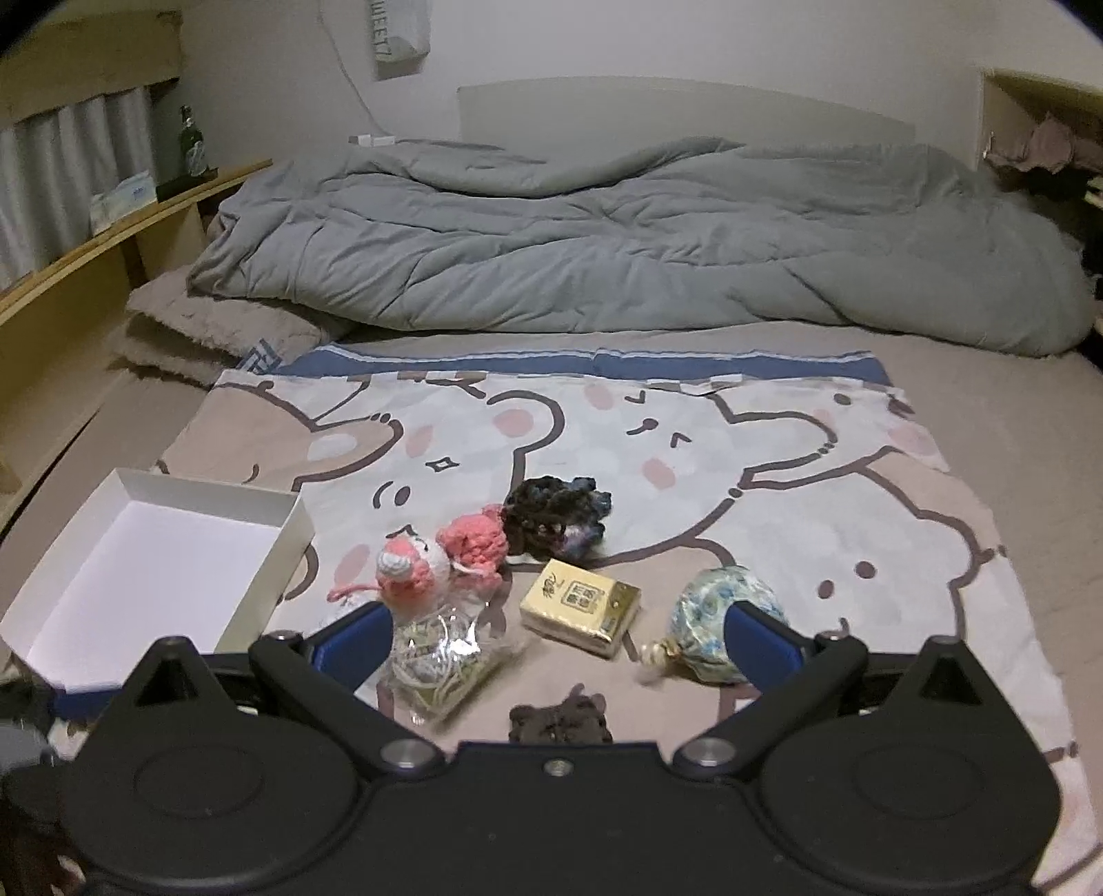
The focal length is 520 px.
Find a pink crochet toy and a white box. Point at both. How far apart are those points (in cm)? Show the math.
Pink crochet toy: pixel (476, 546), depth ≈ 38.2 cm
White box: pixel (158, 555), depth ≈ 42.1 cm
Difference in the image plane ≈ 36.8 cm
Depth difference = 42.1 − 38.2 = 3.9 cm
Straight-line distance = √(difference in the image plane² + depth difference²) = √(36.8² + 3.9²) = 37.0 cm
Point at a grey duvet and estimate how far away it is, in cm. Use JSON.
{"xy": [702, 231], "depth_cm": 74.5}
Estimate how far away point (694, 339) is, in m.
0.717
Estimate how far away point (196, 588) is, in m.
0.396
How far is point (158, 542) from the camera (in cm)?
43.5
